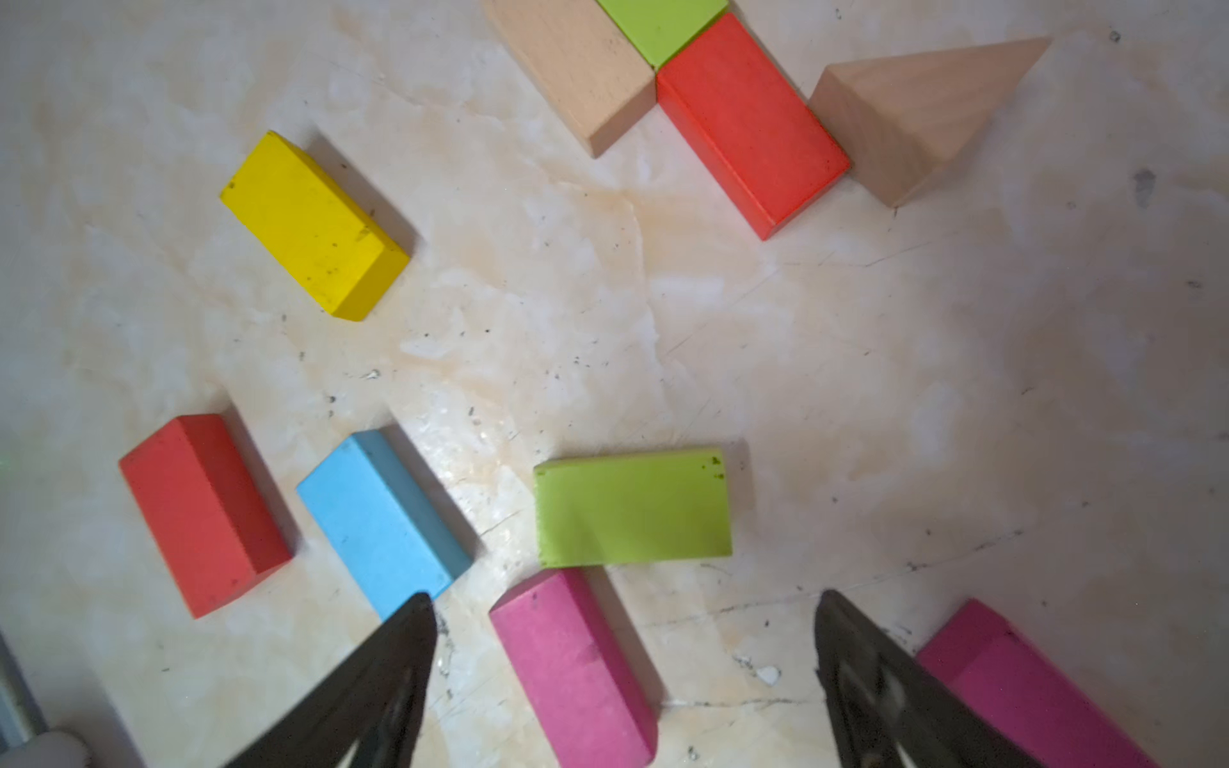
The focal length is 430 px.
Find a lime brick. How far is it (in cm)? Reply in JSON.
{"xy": [642, 507], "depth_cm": 13.3}
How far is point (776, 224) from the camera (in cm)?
13.1
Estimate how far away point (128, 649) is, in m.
0.167
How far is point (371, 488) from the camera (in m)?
0.143
